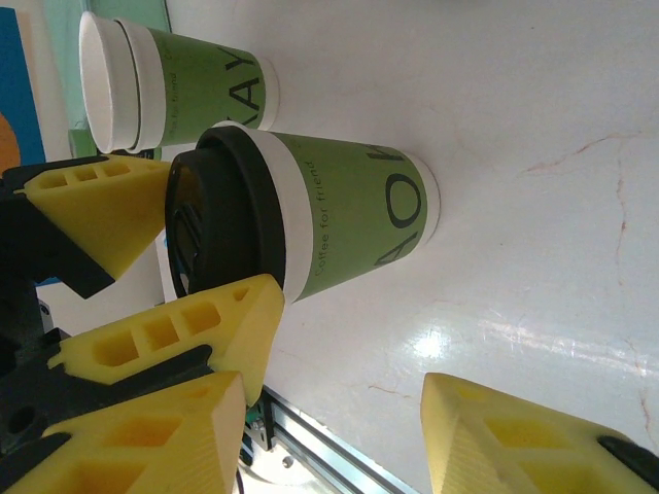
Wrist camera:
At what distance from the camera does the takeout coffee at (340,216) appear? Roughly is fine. The takeout coffee at (340,216) sits about 0.16 metres away.
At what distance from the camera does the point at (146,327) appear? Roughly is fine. The point at (146,327) sits about 0.11 metres away.
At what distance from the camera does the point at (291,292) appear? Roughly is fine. The point at (291,292) sits about 0.16 metres away.
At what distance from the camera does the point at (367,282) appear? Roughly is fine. The point at (367,282) sits about 0.28 metres away.
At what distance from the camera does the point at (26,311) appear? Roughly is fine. The point at (26,311) sits about 0.14 metres away.
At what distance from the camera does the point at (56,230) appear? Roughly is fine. The point at (56,230) sits about 0.16 metres away.
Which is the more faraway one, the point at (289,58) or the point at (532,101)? The point at (289,58) lies farther out.
